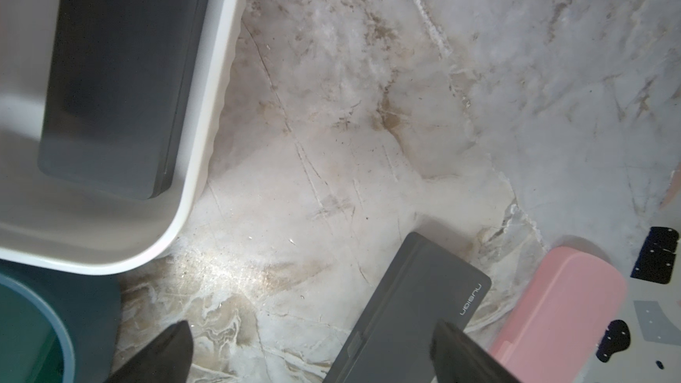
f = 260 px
Moving straight along its axis, the tool tip reaches the level of the loose black case at 389,339 after 2.8 in.
Only counting the approach direction, the loose pink case at 560,303 is forward of the fingertip plane by 4.0 in.
Pointing the TCP at the loose black case at 389,339 means moving it in the image down.
Seen from the wrist camera, the loose black case at 389,339 is offset from the fingertips by 2.3 in to the right.
